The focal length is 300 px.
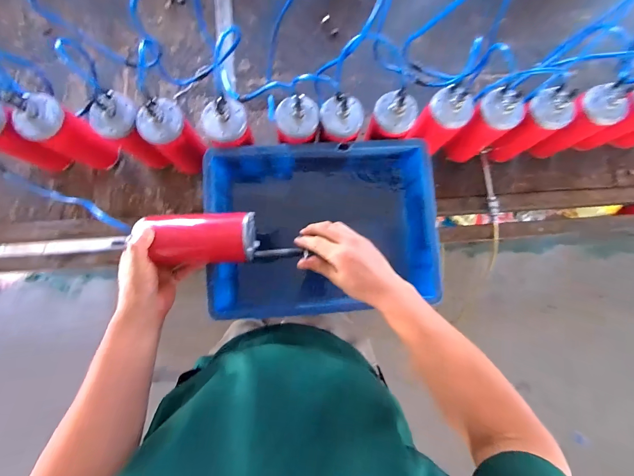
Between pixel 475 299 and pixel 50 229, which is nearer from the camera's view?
pixel 50 229

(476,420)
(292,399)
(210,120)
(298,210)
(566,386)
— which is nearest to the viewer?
(292,399)

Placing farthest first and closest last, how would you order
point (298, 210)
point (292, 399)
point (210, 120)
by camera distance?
point (298, 210)
point (210, 120)
point (292, 399)

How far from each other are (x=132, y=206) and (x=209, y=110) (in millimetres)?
300

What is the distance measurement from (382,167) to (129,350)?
508 mm

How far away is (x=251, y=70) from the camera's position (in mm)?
695

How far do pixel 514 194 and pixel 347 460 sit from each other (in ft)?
2.457

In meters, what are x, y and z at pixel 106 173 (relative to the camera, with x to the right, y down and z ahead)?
(-0.460, -0.141, 0.657)

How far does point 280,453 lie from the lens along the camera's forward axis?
0.810ft

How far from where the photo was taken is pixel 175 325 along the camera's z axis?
106.5 cm

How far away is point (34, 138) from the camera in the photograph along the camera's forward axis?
48.6 cm

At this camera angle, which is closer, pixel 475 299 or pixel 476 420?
pixel 476 420

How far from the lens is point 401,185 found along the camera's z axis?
0.580 meters

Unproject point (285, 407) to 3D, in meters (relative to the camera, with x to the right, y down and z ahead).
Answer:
(-0.030, 0.164, 0.291)

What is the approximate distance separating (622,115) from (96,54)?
3.340 ft

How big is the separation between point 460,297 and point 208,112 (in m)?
1.556

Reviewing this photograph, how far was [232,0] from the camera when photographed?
0.700 meters

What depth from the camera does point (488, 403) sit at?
0.340 meters

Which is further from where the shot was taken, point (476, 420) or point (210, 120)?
point (210, 120)

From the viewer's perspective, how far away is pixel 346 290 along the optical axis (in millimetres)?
434

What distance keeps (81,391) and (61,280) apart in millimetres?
1316

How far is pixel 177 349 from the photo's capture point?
3.439ft

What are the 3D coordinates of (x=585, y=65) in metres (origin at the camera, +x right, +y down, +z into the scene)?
(0.654, -0.418, 0.729)
